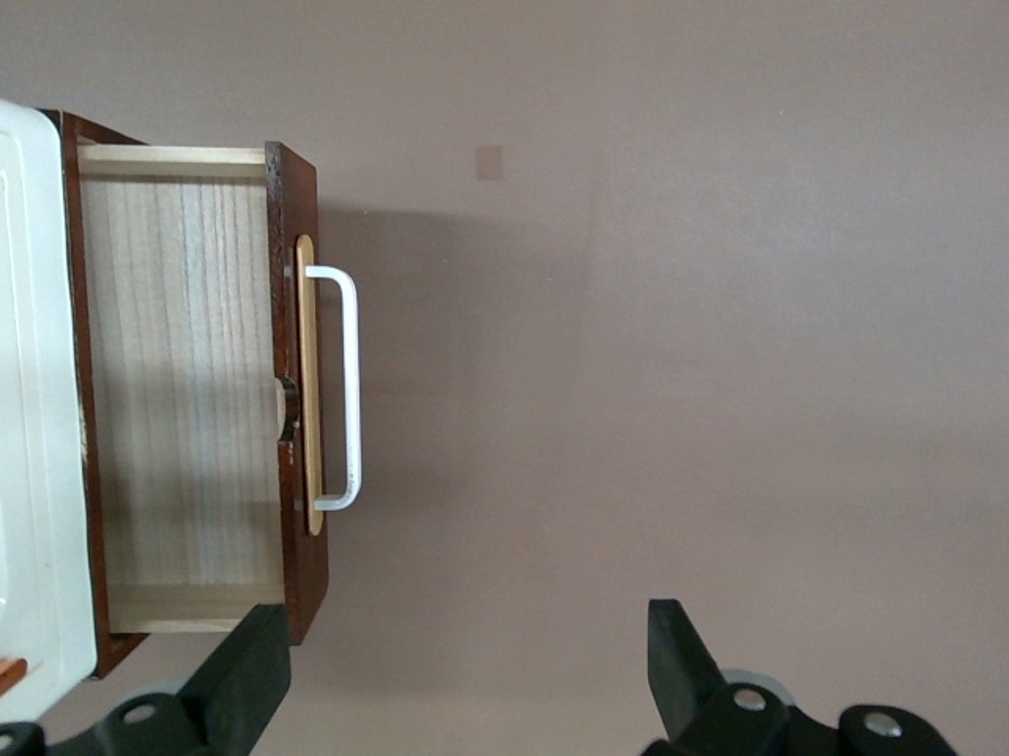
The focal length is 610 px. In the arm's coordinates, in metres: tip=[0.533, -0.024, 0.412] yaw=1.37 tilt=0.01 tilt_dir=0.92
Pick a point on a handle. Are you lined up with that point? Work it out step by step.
Handle: pixel (350, 388)
Spot straight below the gripper: (491, 369)
Offset right in the image ~ -0.093 m
Offset up in the image ~ 0.008 m, ignoring height (the point only appears below the landing spot because of the viewpoint)
Image right, in the arm's axes = (cos(yaw), sin(yaw)) = (cos(1.37), sin(1.37)) = (0.199, 0.980)
Image up, in the arm's axes = (-sin(yaw), cos(yaw)) = (-0.980, 0.199)
Move = offset right * image right + offset up * image up = -0.093 * (0.199, 0.980) + 0.008 * (-0.980, 0.199) = (-0.026, -0.090) m
Goal = tip + move = (0.533, -0.024) + (-0.026, -0.090) = (0.507, -0.114) m
Length of the move = sqrt((-0.026)**2 + (-0.090)**2) = 0.094 m
Lined up (within 0.02 m)? 0.094 >= 0.02, so no
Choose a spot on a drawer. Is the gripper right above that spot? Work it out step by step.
Drawer: pixel (183, 378)
Spot straight below the gripper: (491, 369)
Offset right in the image ~ -0.218 m
Offset up in the image ~ 0.014 m
Image right, in the arm's axes = (cos(yaw), sin(yaw)) = (cos(1.37), sin(1.37)) = (0.199, 0.980)
Image up, in the arm's axes = (-sin(yaw), cos(yaw)) = (-0.980, 0.199)
Move = offset right * image right + offset up * image up = -0.218 * (0.199, 0.980) + 0.014 * (-0.980, 0.199) = (-0.057, -0.211) m
Goal = tip + move = (0.533, -0.024) + (-0.057, -0.211) = (0.476, -0.235) m
Length of the move = sqrt((-0.057)**2 + (-0.211)**2) = 0.219 m
Lined up (within 0.02 m)? 0.219 >= 0.02, so no
